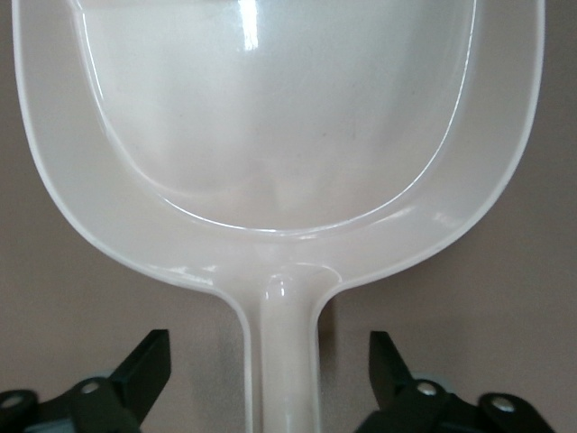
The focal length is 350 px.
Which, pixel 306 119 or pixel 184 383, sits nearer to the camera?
pixel 306 119

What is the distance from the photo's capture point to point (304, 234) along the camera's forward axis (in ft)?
0.643

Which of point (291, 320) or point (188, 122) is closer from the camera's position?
point (291, 320)

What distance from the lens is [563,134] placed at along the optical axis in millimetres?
185

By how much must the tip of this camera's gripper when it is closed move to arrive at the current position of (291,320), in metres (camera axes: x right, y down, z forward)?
(0.010, -0.015, 0.001)

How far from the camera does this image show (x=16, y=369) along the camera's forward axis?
0.726 feet

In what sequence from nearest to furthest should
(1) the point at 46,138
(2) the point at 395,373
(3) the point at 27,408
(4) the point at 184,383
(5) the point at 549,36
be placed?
(3) the point at 27,408 < (2) the point at 395,373 < (1) the point at 46,138 < (5) the point at 549,36 < (4) the point at 184,383

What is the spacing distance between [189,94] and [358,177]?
0.103 m

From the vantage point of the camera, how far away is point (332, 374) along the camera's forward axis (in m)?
0.212

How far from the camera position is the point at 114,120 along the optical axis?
19.2 cm

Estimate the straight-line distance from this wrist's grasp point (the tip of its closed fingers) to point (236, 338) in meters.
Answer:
0.053

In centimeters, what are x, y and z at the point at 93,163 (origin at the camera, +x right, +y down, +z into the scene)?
(-9.9, -2.8, 17.3)

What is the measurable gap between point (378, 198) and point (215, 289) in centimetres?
9.9

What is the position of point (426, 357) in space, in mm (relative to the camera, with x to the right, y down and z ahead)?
(81, 82, 208)

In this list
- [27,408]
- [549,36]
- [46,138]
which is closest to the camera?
[27,408]

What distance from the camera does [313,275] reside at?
17.1cm

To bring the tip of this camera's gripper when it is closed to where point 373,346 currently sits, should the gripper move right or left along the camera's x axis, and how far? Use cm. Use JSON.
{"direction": "right", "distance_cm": 4.4}

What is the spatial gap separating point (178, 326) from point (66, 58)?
15.8cm

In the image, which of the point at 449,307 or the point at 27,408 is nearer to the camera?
the point at 27,408

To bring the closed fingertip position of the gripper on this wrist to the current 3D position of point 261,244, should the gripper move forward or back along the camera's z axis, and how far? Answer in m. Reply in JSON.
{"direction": "forward", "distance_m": 0.027}

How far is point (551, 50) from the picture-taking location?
17.9 cm

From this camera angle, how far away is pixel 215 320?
0.210 meters

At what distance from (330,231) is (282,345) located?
6.7 cm

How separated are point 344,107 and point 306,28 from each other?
46 mm

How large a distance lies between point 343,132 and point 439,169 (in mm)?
55

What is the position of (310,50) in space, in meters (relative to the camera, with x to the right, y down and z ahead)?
(0.010, -0.090, 0.185)

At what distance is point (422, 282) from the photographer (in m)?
0.201
